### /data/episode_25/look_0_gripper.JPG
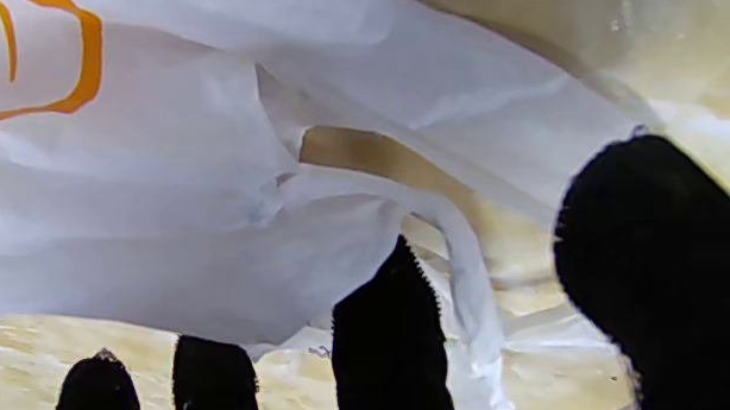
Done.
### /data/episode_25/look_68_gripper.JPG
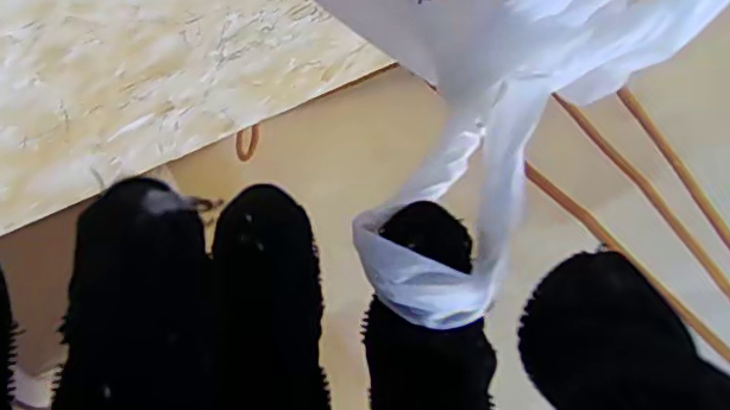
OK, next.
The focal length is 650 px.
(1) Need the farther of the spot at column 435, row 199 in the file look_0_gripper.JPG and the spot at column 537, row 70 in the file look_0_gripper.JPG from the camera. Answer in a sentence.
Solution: Of the spot at column 435, row 199 in the file look_0_gripper.JPG and the spot at column 537, row 70 in the file look_0_gripper.JPG, the more distant from the viewpoint is the spot at column 435, row 199 in the file look_0_gripper.JPG.
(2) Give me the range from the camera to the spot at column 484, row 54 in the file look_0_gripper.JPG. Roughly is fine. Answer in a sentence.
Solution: The distance from the camera to the spot at column 484, row 54 in the file look_0_gripper.JPG is 5 inches.
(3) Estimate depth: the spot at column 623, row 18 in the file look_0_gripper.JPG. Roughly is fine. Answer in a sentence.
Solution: The scene depth at the spot at column 623, row 18 in the file look_0_gripper.JPG is 5 inches.
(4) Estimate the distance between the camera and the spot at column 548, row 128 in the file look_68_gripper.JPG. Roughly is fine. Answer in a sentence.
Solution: The estimated depth of the spot at column 548, row 128 in the file look_68_gripper.JPG from the camera is 21 inches.
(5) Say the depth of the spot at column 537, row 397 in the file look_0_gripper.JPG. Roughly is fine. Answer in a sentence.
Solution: The spot at column 537, row 397 in the file look_0_gripper.JPG sits 9 inches from the camera.
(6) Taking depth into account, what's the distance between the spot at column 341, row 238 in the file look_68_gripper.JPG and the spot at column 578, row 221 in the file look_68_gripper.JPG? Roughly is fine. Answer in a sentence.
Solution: The segment joining the spot at column 341, row 238 in the file look_68_gripper.JPG and the spot at column 578, row 221 in the file look_68_gripper.JPG has a length of 7 inches.
